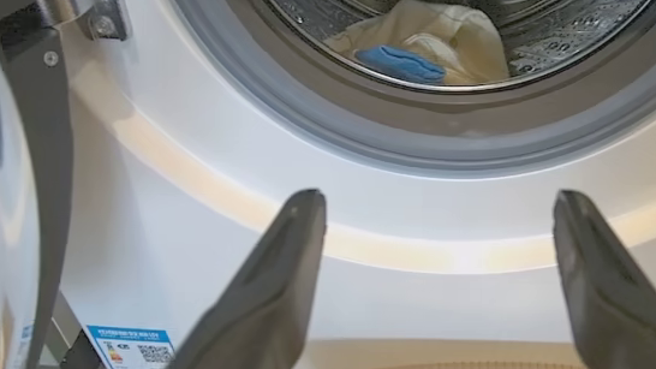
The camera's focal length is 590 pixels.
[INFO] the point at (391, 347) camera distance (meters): 0.501
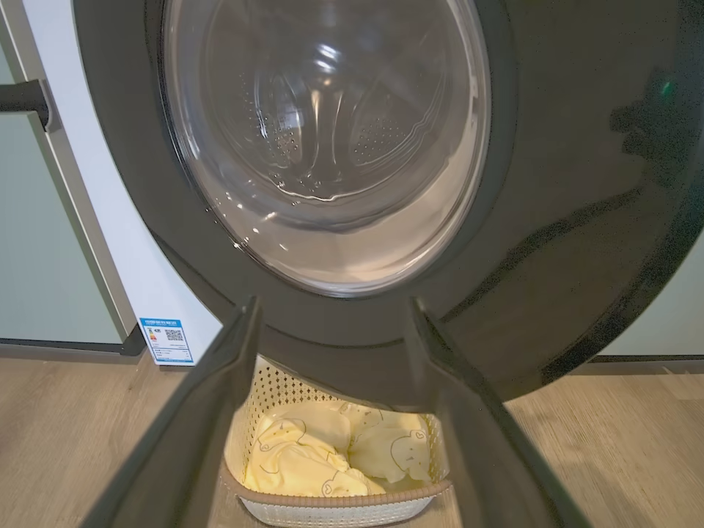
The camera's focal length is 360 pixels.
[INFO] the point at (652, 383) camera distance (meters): 0.725
